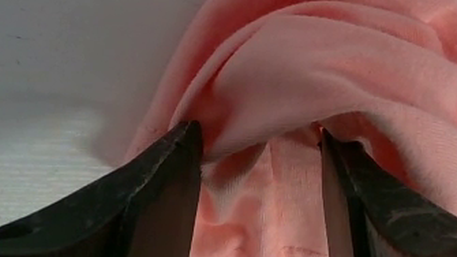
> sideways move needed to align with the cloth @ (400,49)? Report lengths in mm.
It comes to 36mm to the right.
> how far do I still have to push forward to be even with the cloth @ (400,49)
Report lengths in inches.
Approx. 0.3in.
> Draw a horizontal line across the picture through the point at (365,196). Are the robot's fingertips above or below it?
The robot's fingertips appear above the point at (365,196) in the picture.
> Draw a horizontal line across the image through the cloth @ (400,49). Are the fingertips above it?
No.
